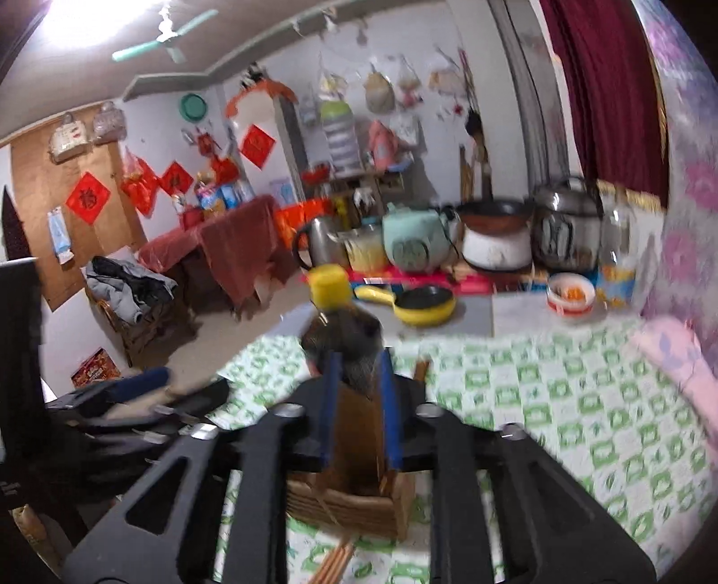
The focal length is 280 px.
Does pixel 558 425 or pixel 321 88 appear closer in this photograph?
pixel 558 425

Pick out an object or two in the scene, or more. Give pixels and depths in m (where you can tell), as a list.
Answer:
- bottle (341, 333): 0.223 m
- holder (355, 490)

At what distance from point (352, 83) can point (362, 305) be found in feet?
7.001

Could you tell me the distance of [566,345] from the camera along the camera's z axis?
16.20 inches

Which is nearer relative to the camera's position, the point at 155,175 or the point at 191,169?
the point at 155,175

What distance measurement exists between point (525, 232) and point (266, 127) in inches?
87.87

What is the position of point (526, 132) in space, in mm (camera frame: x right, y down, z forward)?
(1222, -1138, 1521)

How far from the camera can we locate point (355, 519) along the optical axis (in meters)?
0.197

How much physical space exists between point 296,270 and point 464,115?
196.2 centimetres

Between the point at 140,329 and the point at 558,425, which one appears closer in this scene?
the point at 558,425

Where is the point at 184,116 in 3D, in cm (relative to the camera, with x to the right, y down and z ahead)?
(-182.0, -177.6, 202.3)

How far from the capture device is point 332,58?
182.7 centimetres

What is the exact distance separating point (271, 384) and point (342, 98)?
2.386 meters

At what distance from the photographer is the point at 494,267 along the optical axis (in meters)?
0.718

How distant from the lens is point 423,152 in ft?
6.790

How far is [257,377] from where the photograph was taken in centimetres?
53.7

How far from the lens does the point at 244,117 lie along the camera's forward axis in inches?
79.60

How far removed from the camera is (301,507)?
0.215 meters
